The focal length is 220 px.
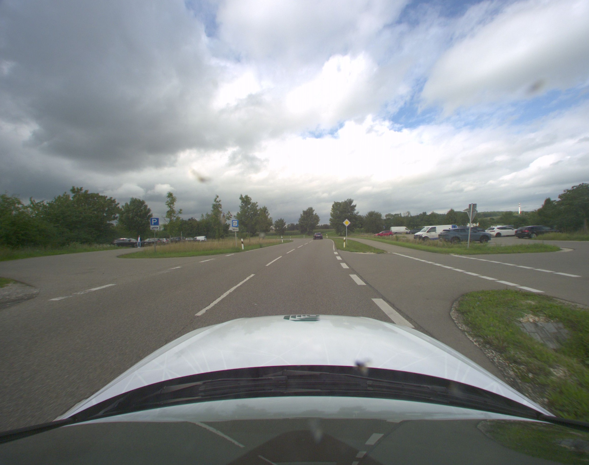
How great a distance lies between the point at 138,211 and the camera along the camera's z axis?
2009 inches

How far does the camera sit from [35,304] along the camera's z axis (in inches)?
180

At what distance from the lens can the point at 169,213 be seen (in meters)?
21.3

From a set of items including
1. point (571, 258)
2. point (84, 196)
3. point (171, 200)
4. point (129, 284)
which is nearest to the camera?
point (129, 284)

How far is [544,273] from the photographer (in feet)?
23.9

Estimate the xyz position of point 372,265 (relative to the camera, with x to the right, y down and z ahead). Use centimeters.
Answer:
(335, 152, 996)

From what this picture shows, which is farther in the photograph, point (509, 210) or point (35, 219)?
point (509, 210)

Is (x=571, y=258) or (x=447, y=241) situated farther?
(x=447, y=241)

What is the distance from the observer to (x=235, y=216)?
33.6 m

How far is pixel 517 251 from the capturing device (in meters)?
13.2

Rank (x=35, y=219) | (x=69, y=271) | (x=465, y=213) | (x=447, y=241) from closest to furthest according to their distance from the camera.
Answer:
(x=69, y=271), (x=447, y=241), (x=35, y=219), (x=465, y=213)

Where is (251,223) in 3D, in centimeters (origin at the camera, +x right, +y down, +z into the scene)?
(-712, -116, 3320)

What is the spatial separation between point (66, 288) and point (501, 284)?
469 inches

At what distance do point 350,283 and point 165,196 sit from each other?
68.8 feet

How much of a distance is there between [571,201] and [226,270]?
32.7 m

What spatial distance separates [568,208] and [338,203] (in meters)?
48.2

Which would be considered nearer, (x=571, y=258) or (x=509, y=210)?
(x=571, y=258)

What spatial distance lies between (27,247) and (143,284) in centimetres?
2668

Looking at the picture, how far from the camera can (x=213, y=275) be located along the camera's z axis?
770 centimetres

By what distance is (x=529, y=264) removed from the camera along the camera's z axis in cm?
890

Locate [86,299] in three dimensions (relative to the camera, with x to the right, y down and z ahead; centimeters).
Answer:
(-479, 152, 497)

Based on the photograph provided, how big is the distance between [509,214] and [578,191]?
4051cm

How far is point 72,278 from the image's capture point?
739cm
